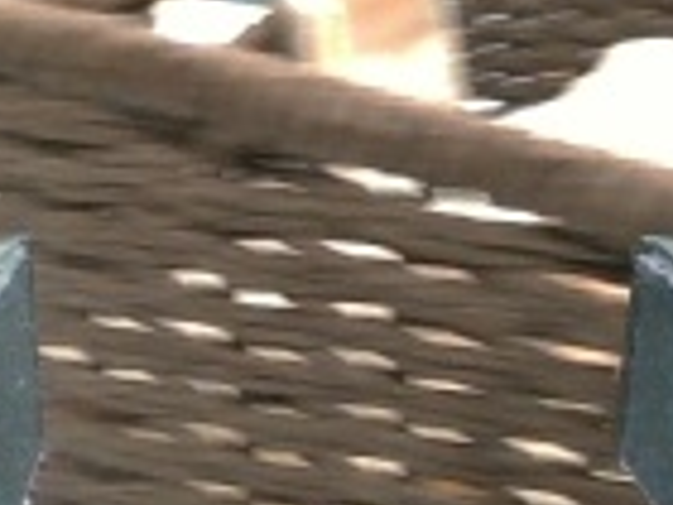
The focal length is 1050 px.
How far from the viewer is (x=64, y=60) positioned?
13.6cm

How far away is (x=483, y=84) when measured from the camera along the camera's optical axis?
15.37 inches

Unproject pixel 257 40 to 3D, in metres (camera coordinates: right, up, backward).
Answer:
(-0.021, 0.055, -0.274)

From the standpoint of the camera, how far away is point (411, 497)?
16.2 centimetres

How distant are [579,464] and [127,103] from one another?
7.7 cm

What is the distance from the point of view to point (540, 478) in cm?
14.7

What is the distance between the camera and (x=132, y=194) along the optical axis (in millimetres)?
146

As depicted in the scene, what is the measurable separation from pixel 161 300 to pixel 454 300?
0.05m

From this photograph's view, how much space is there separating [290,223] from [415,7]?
194 millimetres

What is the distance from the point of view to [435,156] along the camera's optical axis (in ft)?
0.40

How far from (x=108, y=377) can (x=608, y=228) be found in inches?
3.55

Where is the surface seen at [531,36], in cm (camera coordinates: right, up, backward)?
(6.8, 7.6, -37.6)

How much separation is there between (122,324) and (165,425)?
0.02 metres

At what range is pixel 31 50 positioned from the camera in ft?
0.45

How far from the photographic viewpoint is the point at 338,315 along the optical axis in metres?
0.14

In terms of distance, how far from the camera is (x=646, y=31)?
0.36 metres

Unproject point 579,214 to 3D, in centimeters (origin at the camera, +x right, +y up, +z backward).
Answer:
(2.7, 0.4, -11.9)
